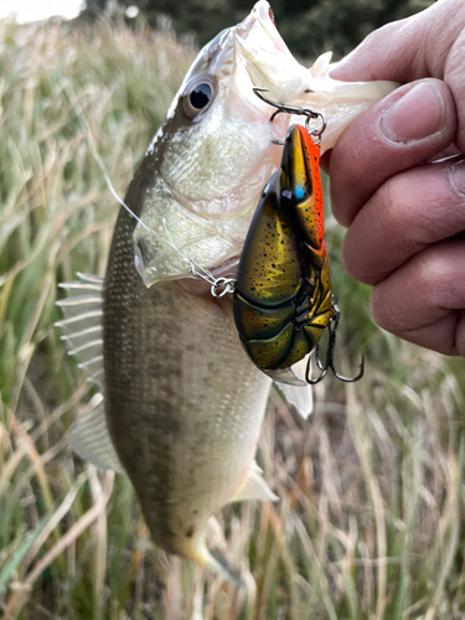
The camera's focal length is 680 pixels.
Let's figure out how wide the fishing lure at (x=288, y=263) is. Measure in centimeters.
roughly 2.0 centimeters

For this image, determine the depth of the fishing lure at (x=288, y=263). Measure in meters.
roughly 0.155 meters

